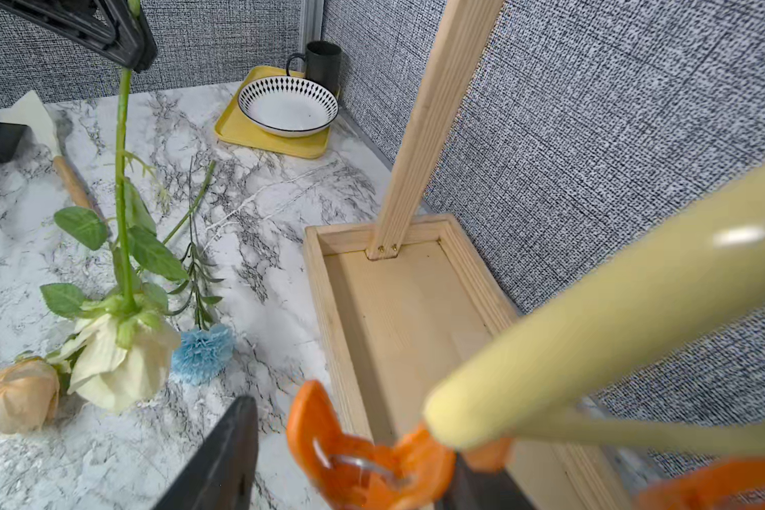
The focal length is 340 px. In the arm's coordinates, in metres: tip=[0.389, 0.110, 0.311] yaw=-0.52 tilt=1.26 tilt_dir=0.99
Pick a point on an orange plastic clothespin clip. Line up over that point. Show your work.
Orange plastic clothespin clip: at (366, 470)
Going straight down, the gripper lands at: (343, 417)
Offset right in the picture ≈ 0.005 m
Offset up in the picture ≈ -0.012 m
Picture right, in the arm's axes = (cos(yaw), sin(yaw)) = (cos(-0.52), sin(-0.52)) = (0.868, -0.497)
Picture up, in the arm's axes = (-sin(yaw), cos(yaw)) = (0.497, 0.868)
Move = offset right × picture right + offset up × picture up = 0.005 × (0.868, -0.497) + (-0.012) × (0.497, 0.868) = (-0.002, -0.013) m
Target = tip + move = (0.389, 0.110) + (-0.002, -0.013) = (0.387, 0.097) m
Distance to move = √((-0.002)² + (-0.013)²) = 0.013 m
Lined up to begin with (within 0.02 m)? 0.013 < 0.02, so yes
